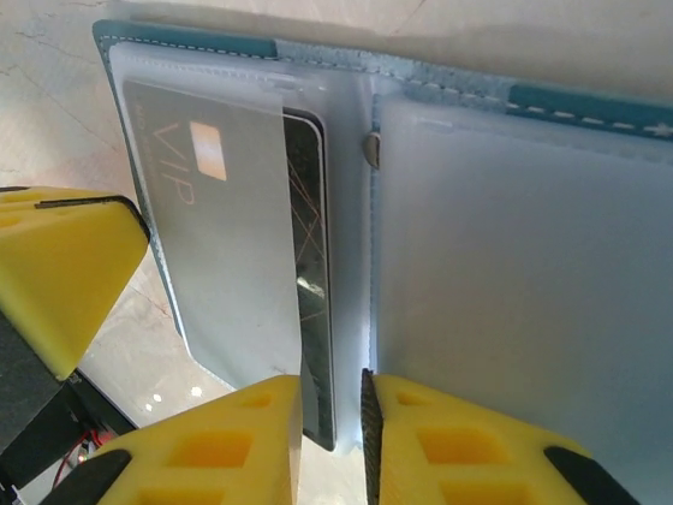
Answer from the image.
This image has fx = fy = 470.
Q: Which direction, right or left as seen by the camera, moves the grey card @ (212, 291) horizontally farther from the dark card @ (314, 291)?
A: left
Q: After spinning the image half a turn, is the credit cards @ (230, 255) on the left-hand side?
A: no
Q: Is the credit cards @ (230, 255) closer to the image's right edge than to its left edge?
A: no
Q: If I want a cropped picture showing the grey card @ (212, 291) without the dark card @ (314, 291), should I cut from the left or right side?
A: right
